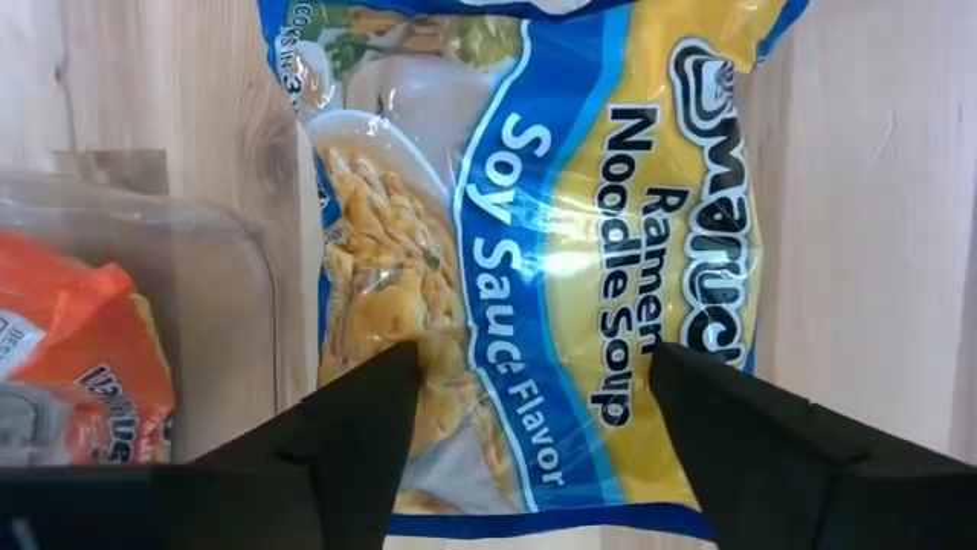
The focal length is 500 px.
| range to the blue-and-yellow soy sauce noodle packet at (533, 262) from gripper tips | 2.4cm |
